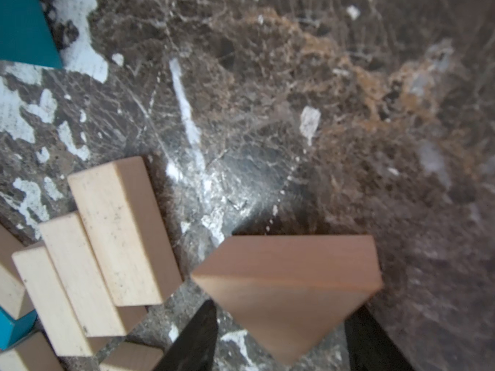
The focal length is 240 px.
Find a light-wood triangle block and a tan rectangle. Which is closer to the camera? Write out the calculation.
Light-wood triangle block: at (288, 284), depth ≈ 6.9 cm
Tan rectangle: at (68, 339), depth ≈ 13.0 cm
Compare the depths: 6.9 < 13.0
Closer: light-wood triangle block
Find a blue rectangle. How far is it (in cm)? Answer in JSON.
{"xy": [4, 330], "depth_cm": 14.7}
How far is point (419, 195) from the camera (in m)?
0.08
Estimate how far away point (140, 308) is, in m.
0.13
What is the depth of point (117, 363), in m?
0.13
